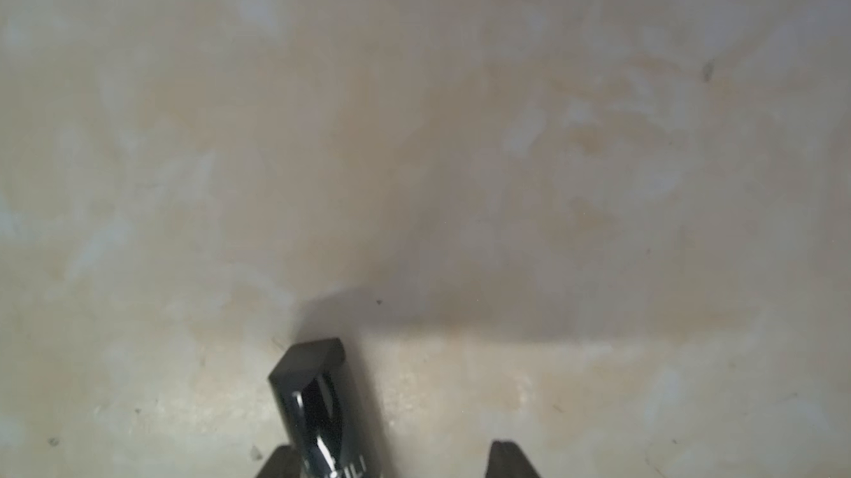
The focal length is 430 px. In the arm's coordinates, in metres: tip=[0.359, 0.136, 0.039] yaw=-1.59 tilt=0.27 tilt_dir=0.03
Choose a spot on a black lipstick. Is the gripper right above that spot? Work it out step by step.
Black lipstick: at (337, 454)
Going straight down, the gripper lands at: (397, 385)
Gap right in the picture ~ -0.014 m
Gap up in the picture ~ -0.007 m
Picture right, in the arm's axes = (cos(yaw), sin(yaw)) = (cos(-1.59), sin(-1.59)) = (-0.019, -1.000)
Picture up, in the arm's axes = (-sin(yaw), cos(yaw)) = (1.000, -0.019)
Move = gap right * picture right + gap up * picture up = -0.014 * (-0.019, -1.000) + (-0.007) * (1.000, -0.019) = (-0.007, 0.014) m
Target = tip + move = (0.359, 0.136) + (-0.007, 0.014) = (0.352, 0.150) m
Length of the move = sqrt((-0.007)**2 + 0.014**2) = 0.016 m
Lined up (within 0.02 m)? 0.016 < 0.02, so yes
